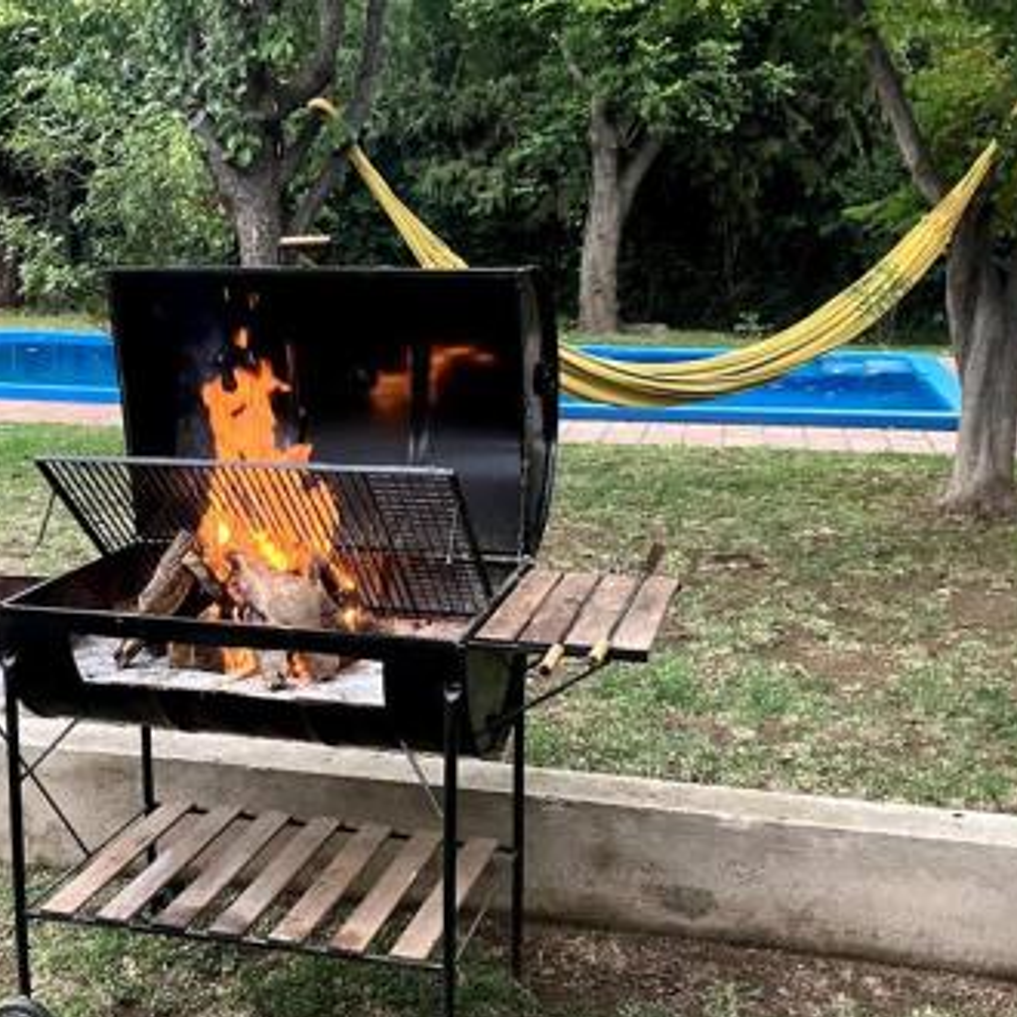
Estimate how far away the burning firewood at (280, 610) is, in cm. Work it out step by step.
Opposite edges: (239, 556), (283, 687)
Actual size ≈ 21.7 cm
Size in the image = sqrt((283 - 239)^2 + (687 - 556)^2) = 138 px
Focal length ≈ 1510 px
Distance from the camera = focal length * actual size / size in the image = 1510 * 21.7 / 138 = 237.4 cm
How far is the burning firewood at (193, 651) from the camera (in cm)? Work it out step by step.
Opposite edges: (209, 604), (209, 670)
Actual size ≈ 11.2 cm
Size in the image = 670 - 604 = 66 px
Distance from the camera = focal length * actual size / size in the image = 1510 * 11.2 / 66 = 256.2 cm
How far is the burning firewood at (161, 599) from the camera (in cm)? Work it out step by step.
Opposite edges: (195, 537), (118, 667)
Actual size ≈ 25.0 cm
Size in the image = sqrt((195 - 118)^2 + (667 - 537)^2) = 151 px
Distance from the camera = focal length * actual size / size in the image = 1510 * 25.0 / 151 = 250.0 cm
